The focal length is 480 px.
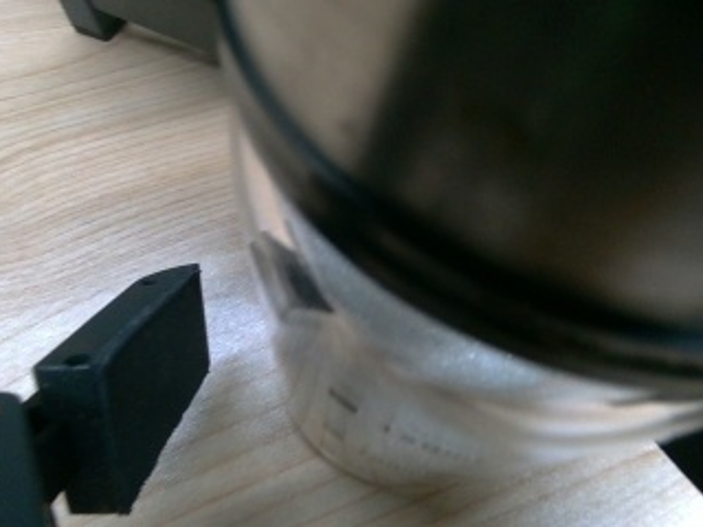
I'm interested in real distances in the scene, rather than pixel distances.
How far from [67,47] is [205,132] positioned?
0.070 meters

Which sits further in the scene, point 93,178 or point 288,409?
point 93,178

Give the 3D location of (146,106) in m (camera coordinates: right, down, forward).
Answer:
(-0.073, -0.055, 0.167)

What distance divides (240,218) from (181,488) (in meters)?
0.076

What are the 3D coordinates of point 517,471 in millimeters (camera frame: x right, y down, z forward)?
(41, 52, 118)

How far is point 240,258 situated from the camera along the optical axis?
0.465 feet

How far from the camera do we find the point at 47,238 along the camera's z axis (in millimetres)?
140

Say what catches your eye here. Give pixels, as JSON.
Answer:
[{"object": "clear jar", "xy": [455, 418]}]

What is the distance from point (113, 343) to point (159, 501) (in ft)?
0.207

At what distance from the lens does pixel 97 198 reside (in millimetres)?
148

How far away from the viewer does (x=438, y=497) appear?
0.375 feet

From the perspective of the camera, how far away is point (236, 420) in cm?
12.0

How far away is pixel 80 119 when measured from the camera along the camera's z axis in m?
0.163

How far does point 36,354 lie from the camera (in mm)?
124

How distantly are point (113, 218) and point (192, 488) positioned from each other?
83mm

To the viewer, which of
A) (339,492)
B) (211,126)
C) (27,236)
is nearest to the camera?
(339,492)

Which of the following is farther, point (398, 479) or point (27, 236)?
point (27, 236)

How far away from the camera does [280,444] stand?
0.118 meters
